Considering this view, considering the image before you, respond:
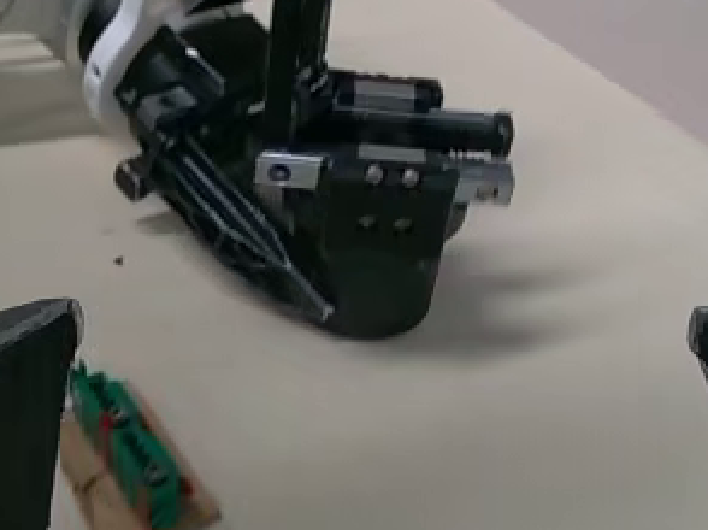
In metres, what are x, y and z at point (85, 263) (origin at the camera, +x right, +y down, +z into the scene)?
(-0.084, 0.000, 0.296)

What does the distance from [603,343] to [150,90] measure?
0.534 ft

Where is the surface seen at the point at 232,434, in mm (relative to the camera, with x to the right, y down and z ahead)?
(-32, 44, 248)

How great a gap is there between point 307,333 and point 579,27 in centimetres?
30.2

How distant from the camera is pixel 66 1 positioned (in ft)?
1.069

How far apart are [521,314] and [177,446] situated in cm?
12.0

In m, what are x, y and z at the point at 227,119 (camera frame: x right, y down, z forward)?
(-0.039, -0.046, 0.295)

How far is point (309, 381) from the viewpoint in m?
0.268

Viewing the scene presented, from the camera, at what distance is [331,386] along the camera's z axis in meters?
0.267

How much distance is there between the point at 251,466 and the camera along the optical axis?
0.791 feet

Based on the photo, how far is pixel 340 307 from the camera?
0.275 m

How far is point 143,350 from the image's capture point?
26.8 centimetres

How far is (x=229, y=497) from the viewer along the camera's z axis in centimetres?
23.3

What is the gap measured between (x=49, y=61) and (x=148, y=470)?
239 millimetres

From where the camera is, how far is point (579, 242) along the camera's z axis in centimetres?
34.1

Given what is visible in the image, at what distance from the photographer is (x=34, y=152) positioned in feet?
1.121

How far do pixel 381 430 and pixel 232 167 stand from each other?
0.092 meters

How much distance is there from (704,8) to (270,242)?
0.400 m
